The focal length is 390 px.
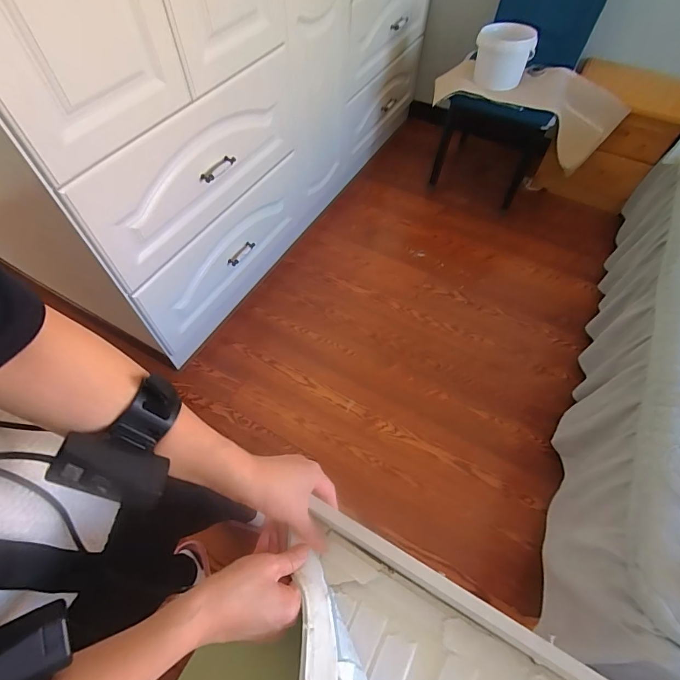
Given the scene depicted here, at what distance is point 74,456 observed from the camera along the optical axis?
248 millimetres

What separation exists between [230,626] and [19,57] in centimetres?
83.1

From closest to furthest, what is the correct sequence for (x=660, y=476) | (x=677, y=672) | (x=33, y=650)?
(x=33, y=650) < (x=677, y=672) < (x=660, y=476)

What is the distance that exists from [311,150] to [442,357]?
3.000 feet

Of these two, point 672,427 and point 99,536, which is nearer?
point 99,536

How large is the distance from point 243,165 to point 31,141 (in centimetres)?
54.0

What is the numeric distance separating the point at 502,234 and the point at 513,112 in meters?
0.500

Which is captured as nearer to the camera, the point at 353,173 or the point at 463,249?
the point at 463,249

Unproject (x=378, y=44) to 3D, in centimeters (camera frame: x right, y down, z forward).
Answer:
(15.5, -120.6, 157.5)

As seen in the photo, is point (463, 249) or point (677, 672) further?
point (463, 249)

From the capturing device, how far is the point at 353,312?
1476 mm

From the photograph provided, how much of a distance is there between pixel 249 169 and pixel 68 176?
51.9 cm

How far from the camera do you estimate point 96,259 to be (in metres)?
0.854

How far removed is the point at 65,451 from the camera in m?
0.247

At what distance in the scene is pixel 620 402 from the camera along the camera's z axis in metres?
0.960

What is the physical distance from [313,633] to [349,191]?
1811 mm

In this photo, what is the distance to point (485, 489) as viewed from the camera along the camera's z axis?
113.2 centimetres

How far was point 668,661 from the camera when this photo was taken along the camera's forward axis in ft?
1.876

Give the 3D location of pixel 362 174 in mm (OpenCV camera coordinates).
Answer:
(113, -818, 1914)

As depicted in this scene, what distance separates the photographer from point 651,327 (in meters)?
0.992

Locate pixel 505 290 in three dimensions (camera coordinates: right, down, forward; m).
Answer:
(0.651, -0.195, 1.519)

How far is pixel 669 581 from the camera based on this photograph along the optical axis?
2.047ft

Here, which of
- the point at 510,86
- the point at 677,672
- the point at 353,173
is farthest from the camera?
the point at 353,173
